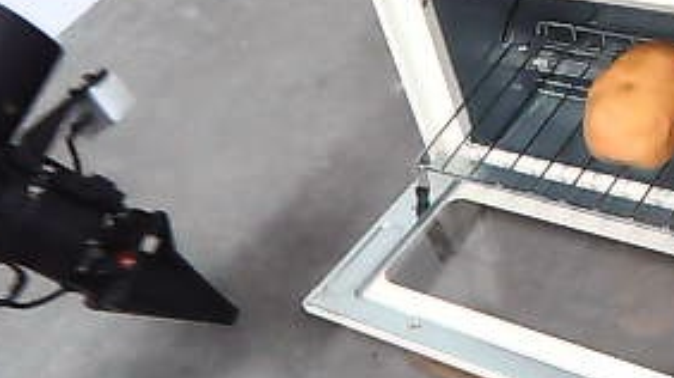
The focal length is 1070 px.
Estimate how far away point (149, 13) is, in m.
1.075
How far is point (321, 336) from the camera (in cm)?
73.4
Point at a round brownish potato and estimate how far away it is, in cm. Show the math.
Pixel: (646, 104)
Edge pixels: (631, 164), (661, 41)
Size in pixels = sqrt((661 - 631)^2 + (164 - 41)^2) = 127 px
Real size: about 7.4 cm
Depth = focal length * real size / size in pixels = 1070 * 7.4 / 127 = 62.3 cm
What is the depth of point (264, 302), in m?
0.768
